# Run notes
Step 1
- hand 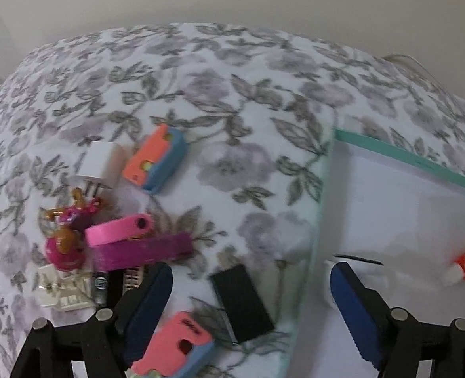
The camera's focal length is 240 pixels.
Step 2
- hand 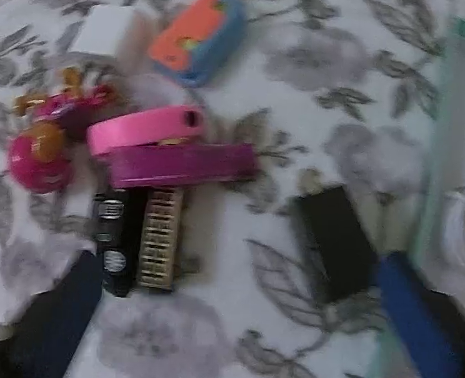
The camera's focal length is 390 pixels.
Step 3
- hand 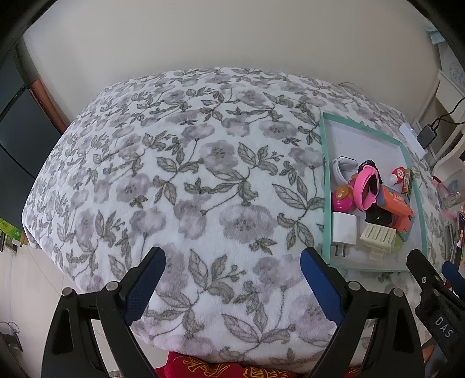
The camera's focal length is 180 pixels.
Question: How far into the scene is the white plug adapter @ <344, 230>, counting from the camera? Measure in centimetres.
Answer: 20.1

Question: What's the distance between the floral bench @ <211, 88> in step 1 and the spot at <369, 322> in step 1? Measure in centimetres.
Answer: 29.6

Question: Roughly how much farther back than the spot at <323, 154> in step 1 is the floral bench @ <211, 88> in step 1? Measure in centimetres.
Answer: 5.2

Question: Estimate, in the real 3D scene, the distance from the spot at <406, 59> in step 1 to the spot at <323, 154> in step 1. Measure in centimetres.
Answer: 32.5

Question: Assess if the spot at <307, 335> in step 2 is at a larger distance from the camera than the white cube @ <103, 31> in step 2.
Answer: No

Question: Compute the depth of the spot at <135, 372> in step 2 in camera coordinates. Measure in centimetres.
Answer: 18.8

